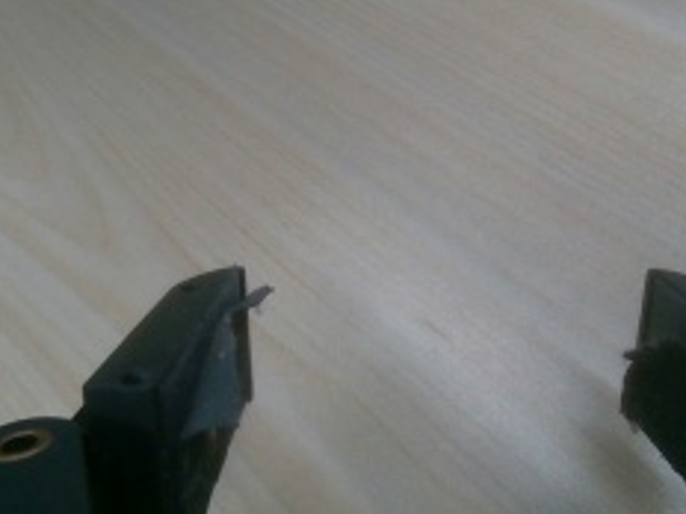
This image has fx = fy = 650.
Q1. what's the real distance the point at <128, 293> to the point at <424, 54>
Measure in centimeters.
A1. About 9.4 centimeters

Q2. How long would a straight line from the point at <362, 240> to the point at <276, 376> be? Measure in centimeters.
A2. About 3.5 centimeters

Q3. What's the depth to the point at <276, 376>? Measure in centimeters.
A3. About 13.0 centimeters

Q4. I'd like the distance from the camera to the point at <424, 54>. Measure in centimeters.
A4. About 16.6 centimeters

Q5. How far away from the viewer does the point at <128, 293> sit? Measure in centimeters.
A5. About 14.6 centimeters

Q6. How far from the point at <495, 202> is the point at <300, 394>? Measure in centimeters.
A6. About 5.9 centimeters

